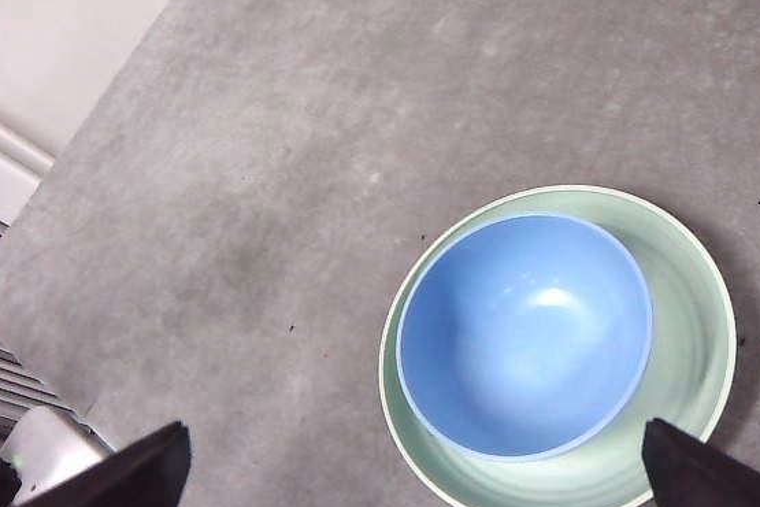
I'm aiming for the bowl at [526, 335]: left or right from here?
Right.
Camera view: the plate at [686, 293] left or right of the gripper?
Right.
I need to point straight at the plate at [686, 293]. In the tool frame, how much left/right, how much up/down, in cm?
14.8 cm to the right, 5.2 cm down.
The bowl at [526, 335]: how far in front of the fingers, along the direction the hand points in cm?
About 23.5 cm.
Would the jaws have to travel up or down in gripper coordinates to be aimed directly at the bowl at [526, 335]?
Down.
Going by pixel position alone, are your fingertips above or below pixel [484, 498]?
Above.
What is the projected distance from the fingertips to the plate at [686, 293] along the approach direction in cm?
About 21.3 cm.
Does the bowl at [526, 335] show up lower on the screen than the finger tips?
No.
